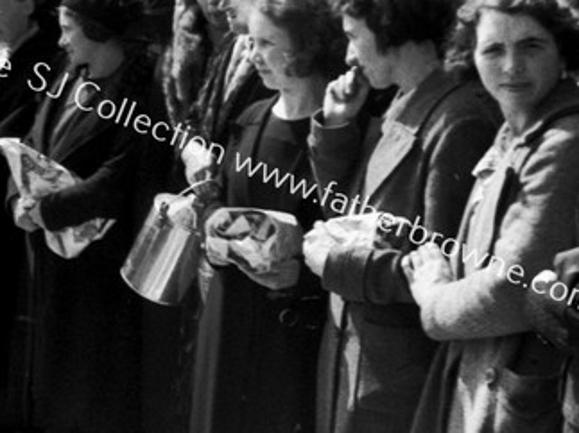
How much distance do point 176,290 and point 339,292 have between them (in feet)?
2.71

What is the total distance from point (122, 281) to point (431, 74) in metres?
1.65

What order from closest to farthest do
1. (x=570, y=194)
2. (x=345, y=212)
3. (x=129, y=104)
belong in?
(x=570, y=194) → (x=345, y=212) → (x=129, y=104)

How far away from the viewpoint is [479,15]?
2728 millimetres

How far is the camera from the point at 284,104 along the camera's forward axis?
3.37 meters

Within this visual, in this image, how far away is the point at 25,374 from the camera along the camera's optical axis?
4.45m

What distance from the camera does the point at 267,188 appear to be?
132 inches

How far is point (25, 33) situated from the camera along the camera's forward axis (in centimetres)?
449

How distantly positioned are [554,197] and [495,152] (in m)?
0.24

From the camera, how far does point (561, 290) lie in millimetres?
2374

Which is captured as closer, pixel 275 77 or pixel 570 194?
pixel 570 194

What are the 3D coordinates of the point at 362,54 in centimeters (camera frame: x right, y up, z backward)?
(18, 40, -301)

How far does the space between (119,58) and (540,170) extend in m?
1.99

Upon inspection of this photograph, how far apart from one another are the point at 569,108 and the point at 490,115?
0.34m

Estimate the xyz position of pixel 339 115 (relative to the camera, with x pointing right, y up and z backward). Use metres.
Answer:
(0.13, 0.26, -3.12)

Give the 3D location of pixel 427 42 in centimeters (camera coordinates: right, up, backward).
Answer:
(34, 43, -302)

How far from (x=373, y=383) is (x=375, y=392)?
22mm

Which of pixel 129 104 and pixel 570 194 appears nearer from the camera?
pixel 570 194

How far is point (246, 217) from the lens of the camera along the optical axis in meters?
3.21

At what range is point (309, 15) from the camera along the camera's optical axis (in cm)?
325

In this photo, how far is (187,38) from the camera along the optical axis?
4083 mm

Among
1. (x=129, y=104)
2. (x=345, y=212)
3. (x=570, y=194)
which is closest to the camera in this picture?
(x=570, y=194)

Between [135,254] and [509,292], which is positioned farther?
[135,254]
